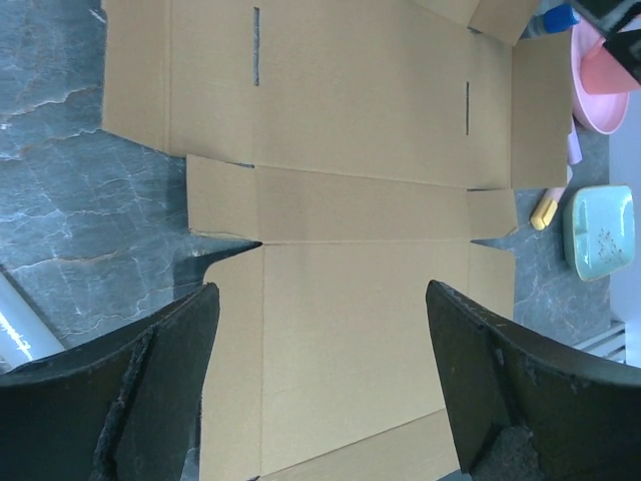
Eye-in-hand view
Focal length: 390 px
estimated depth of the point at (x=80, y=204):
235 millimetres
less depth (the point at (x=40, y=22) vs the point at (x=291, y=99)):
The point at (x=40, y=22)
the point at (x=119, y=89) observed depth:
245 millimetres
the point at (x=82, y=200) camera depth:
235 millimetres
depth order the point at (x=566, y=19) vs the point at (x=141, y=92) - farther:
The point at (x=566, y=19)
